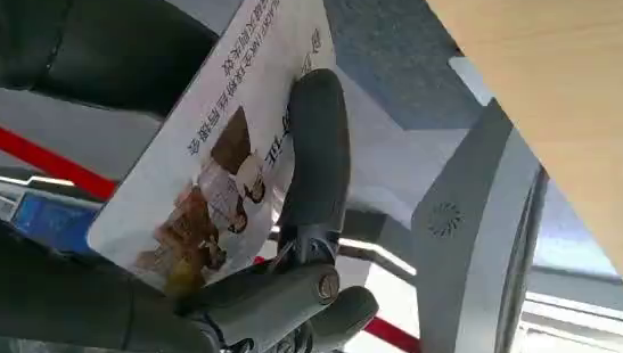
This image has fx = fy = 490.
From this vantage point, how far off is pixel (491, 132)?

It's about 1291 millimetres away.

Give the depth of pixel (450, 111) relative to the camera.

Looks like 1776 millimetres.

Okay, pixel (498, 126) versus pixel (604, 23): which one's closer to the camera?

Pixel (604, 23) is closer.

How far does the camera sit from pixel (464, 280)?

Around 1161 millimetres.

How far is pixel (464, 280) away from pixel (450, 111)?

790 millimetres

